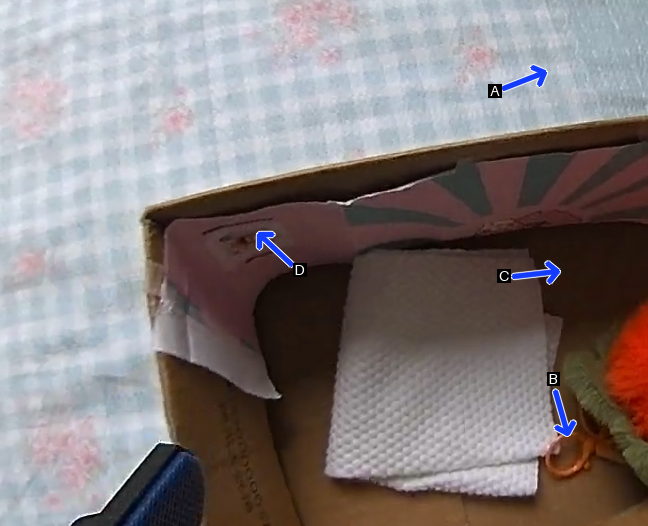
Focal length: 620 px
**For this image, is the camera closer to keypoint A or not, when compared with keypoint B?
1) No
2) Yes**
1)

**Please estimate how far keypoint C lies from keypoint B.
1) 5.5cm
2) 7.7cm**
2)

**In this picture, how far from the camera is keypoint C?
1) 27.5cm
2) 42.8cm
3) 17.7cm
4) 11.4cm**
1)

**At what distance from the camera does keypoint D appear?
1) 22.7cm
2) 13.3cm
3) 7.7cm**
1)

